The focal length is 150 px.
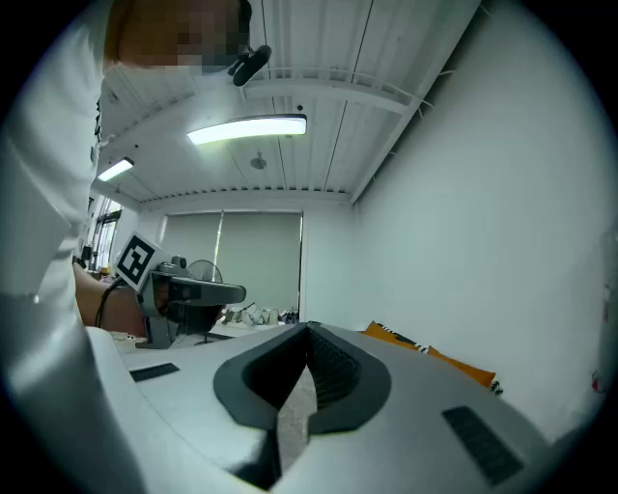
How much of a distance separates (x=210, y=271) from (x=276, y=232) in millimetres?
1487

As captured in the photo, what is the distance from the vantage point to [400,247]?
1.53m

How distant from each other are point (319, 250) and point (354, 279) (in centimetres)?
85.6

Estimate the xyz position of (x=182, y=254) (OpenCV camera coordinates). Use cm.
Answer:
(-266.4, 13.9, 252.3)

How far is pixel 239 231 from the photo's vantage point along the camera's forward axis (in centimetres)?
280.2

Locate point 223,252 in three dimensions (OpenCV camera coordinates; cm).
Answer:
(-169.5, 9.2, 265.9)

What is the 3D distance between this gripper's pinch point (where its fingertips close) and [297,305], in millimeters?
2596

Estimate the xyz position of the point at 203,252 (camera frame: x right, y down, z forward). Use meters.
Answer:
(-2.152, 0.095, 2.596)

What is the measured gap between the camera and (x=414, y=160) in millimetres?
1264

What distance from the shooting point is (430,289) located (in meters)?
1.02

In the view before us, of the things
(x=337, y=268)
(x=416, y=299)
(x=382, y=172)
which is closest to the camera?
(x=416, y=299)

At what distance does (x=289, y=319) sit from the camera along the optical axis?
7.730 ft

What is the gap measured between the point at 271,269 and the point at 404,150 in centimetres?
276.3

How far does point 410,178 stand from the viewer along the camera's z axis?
4.462 ft

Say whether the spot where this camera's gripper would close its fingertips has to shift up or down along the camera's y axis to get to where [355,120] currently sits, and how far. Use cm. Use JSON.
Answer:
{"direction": "up", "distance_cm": 163.5}

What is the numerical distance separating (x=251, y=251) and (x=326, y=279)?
5.001 feet

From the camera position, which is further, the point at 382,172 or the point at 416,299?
the point at 382,172

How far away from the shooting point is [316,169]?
2.33m

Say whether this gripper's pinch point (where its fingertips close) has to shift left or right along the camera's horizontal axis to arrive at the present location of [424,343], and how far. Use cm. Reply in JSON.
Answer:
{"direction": "right", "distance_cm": 100.3}

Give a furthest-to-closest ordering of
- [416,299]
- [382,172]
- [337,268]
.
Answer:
[337,268], [382,172], [416,299]

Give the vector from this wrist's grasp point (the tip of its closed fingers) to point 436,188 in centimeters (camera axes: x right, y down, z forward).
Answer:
(115.6, -58.4, 89.5)

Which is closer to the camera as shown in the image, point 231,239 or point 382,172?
point 382,172

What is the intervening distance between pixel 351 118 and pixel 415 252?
1.73 metres

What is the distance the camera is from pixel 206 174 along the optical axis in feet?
7.37

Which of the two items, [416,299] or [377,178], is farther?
[377,178]

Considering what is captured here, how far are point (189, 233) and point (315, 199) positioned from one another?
2.84 m

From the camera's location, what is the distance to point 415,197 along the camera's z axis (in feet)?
4.26
